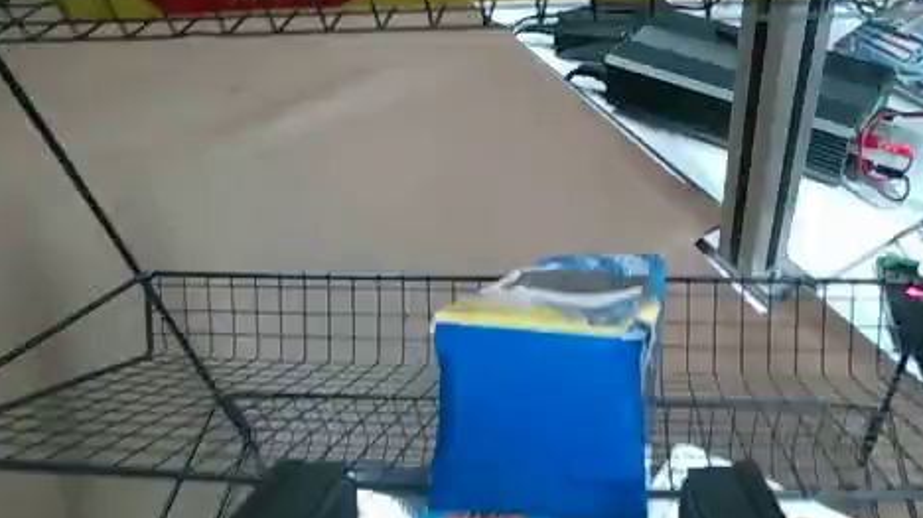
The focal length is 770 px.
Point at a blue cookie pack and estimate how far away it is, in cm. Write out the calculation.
Pixel: (547, 355)
Edges: (441, 384), (650, 389)
Span in pixels = √((650 - 441)² + (389 - 384)²) = 209 px
Actual span ≈ 5.4 cm
Distance = focal length · actual span / span in pixels = 770 · 5.4 / 209 = 19.9 cm
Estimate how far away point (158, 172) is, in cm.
72.8
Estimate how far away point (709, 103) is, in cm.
68.3
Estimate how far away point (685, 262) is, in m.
0.600
